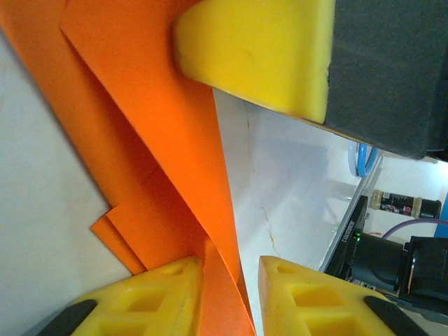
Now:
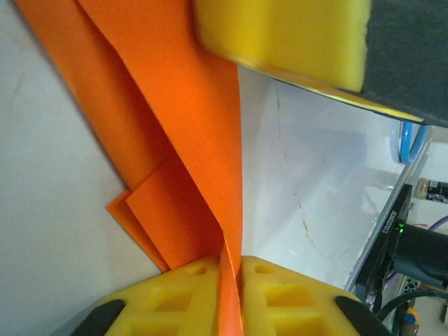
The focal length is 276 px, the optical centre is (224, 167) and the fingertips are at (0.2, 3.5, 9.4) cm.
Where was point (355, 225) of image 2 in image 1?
[317, 235]
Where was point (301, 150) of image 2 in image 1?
[269, 165]
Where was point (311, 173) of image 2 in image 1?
[278, 187]
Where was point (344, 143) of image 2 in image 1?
[308, 157]
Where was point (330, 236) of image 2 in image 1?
[294, 246]
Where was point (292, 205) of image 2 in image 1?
[259, 218]
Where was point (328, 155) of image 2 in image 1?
[293, 169]
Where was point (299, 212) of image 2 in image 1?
[266, 225]
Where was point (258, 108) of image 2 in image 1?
[231, 127]
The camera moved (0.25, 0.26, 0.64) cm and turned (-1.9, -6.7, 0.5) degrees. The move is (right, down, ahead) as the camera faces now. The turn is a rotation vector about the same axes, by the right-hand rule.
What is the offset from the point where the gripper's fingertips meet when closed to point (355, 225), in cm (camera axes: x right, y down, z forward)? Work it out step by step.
Same point in image 1: (317, 235)
Lens distortion: small
With the camera's turn undone = (317, 235) rotated by (1.9, 6.7, -0.5) degrees = (354, 227)
Disparity in y = 227 - 225 = 2 px, too small to triangulate
Estimated depth ~ 23.4 cm
Right of the camera = (x - centre x) * depth / focal length = (355 - 224) * 23.4 / 276 = 11.1 cm
Down from the camera = (y - centre y) * depth / focal length = (225 - 167) * 23.4 / 276 = 4.9 cm
From the fingertips = (right, down, depth) - fingertips = (11.1, 4.9, 23.4) - (0.2, 3.5, 9.4) = (10.9, 1.4, 14.0) cm
Between the fingers? no
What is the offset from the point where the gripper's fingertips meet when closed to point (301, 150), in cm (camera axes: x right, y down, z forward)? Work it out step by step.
Same point in image 1: (269, 165)
Lens distortion: small
With the camera's turn undone = (269, 165) rotated by (1.9, 6.7, -0.5) degrees = (303, 155)
Disparity in y = 155 - 150 = 5 px, too small to triangulate
Estimated depth ~ 13.1 cm
Right of the camera = (x - centre x) * depth / focal length = (301 - 224) * 13.1 / 276 = 3.7 cm
Down from the camera = (y - centre y) * depth / focal length = (150 - 167) * 13.1 / 276 = -0.8 cm
From the fingertips = (right, down, depth) - fingertips = (3.7, -0.8, 13.1) - (0.2, 3.5, 9.4) = (3.5, -4.3, 3.7) cm
Between the fingers? no
